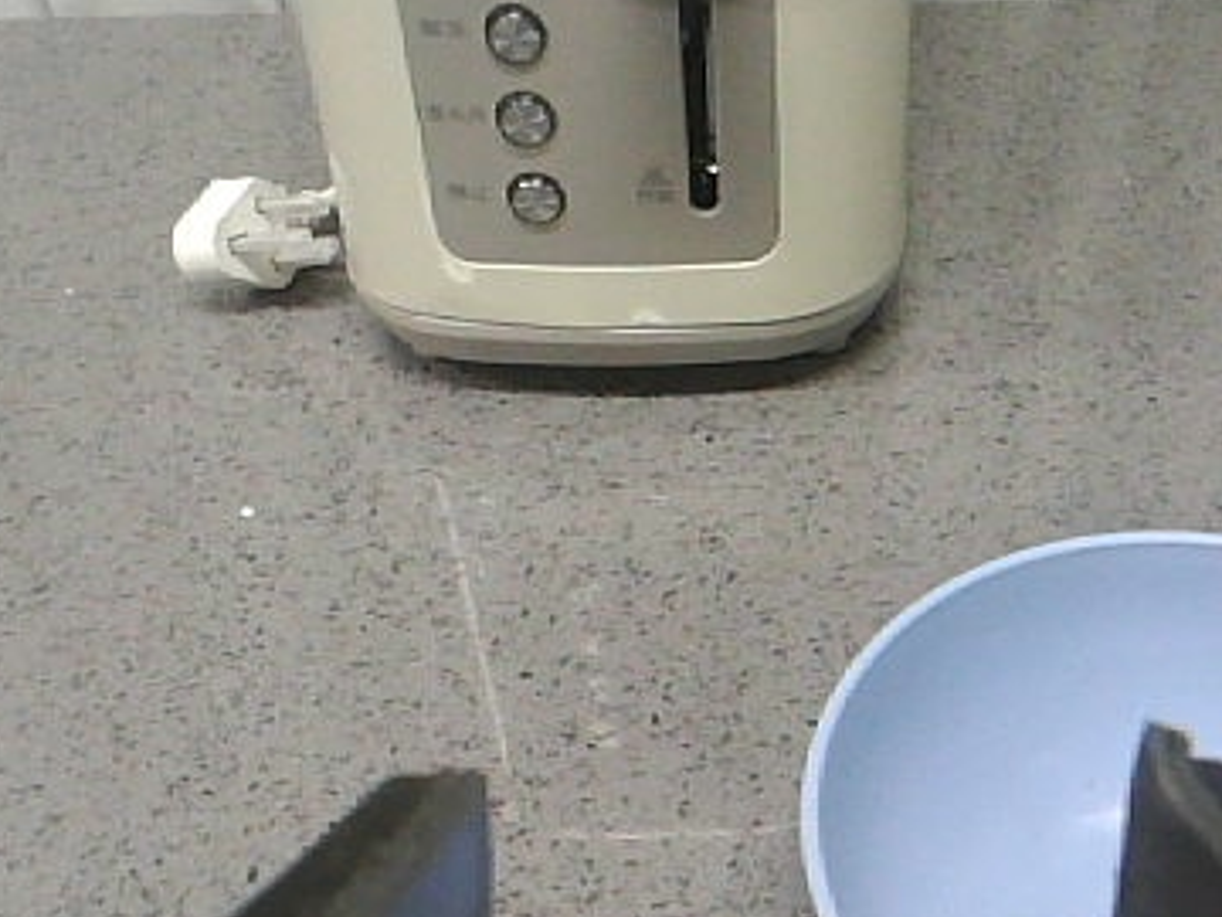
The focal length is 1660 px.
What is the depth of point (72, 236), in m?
0.508
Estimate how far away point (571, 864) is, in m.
0.324
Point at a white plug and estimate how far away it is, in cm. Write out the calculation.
Location: (252, 236)
Opposite edges: (257, 178), (257, 286)
Span in pixels = 286 - 178 = 108 px
Actual span ≈ 3.0 cm
Distance = focal length * actual span / span in pixels = 1660 * 3.0 / 108 = 46.1 cm
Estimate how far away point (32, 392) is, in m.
0.445
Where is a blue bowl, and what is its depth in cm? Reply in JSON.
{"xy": [975, 745], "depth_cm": 30.8}
